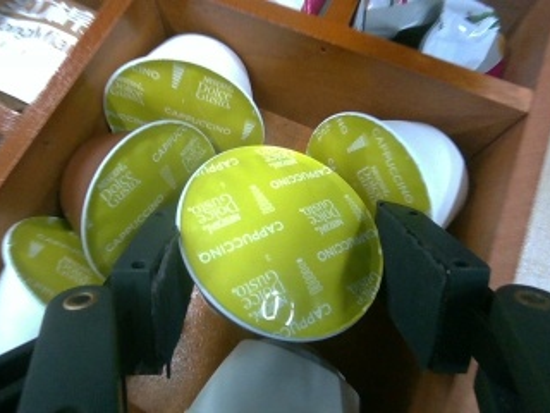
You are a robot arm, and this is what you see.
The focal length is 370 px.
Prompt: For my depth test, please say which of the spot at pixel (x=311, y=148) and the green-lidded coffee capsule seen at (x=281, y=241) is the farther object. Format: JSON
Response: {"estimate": "spot at pixel (x=311, y=148)"}

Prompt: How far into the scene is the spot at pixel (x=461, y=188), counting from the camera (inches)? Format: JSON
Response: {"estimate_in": 4.4}

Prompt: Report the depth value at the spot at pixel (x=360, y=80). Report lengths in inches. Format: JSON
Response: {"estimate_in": 4.7}

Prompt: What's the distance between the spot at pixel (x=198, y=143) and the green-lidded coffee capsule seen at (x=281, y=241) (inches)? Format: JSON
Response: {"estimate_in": 2.0}

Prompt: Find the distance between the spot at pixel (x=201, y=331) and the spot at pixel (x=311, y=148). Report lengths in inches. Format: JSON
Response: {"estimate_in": 2.9}

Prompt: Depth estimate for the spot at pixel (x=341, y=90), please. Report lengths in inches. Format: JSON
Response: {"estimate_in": 5.0}

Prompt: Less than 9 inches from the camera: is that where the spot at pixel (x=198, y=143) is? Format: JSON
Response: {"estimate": true}

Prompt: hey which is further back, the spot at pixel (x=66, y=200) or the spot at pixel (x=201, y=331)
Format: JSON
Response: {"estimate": "spot at pixel (x=201, y=331)"}

